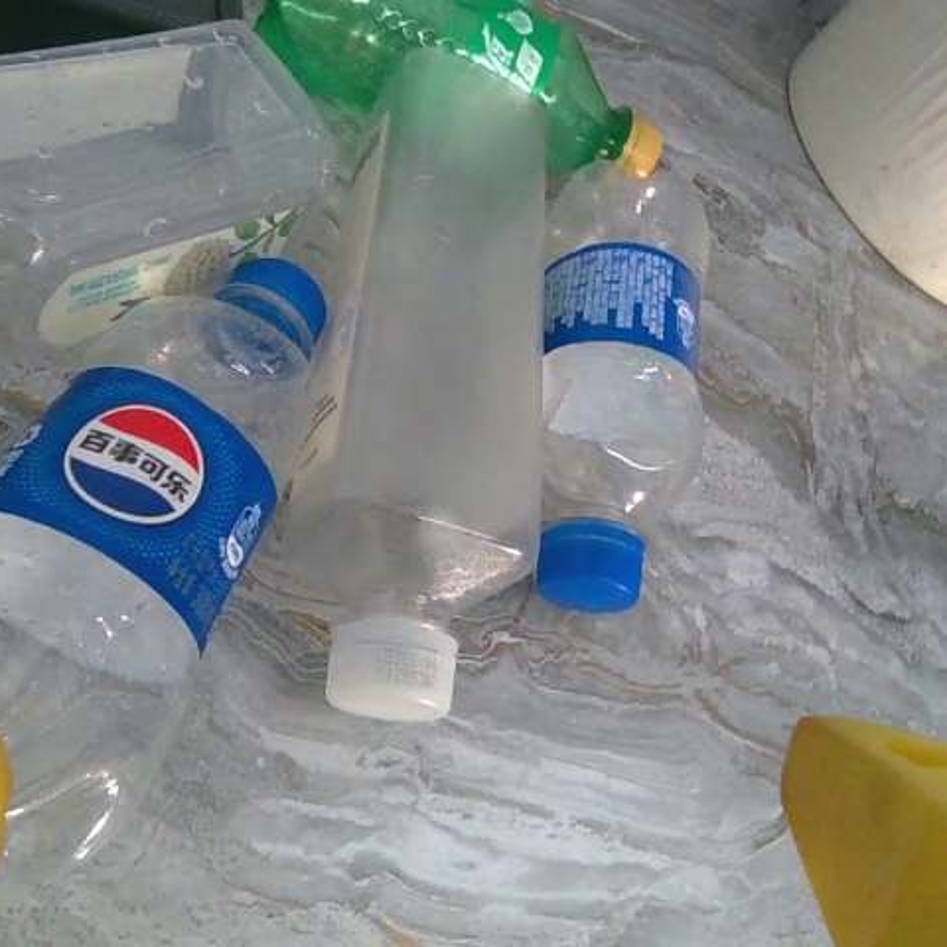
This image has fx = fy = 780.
Counting objects from the left edge of the photo, would the glossy Pepsi-labelled bottle at (x=137, y=504) be counted before the green bottle at (x=421, y=36)?
[a] no [b] yes
b
If this image were displayed mirrored, would the slim blue-capped bottle at (x=626, y=377) show up on the left or right half?
[a] left [b] right
a
If the robot clears objects from right to left in the image, which does it pick first, the green bottle at (x=421, y=36) or the glossy Pepsi-labelled bottle at (x=137, y=504)?
[a] the glossy Pepsi-labelled bottle [b] the green bottle
b
For an observer way out past the glossy Pepsi-labelled bottle at (x=137, y=504) and the green bottle at (x=421, y=36), facing the camera, which would be the background object, the green bottle at (x=421, y=36) or the glossy Pepsi-labelled bottle at (x=137, y=504)?
[a] the glossy Pepsi-labelled bottle [b] the green bottle
a
If a zoomed-in crop is centered on the slim blue-capped bottle at (x=626, y=377) and I want it on the frosted square-sided bottle at (x=431, y=377) instead, which way do I slide the crop, right or left?
[a] left [b] right
a
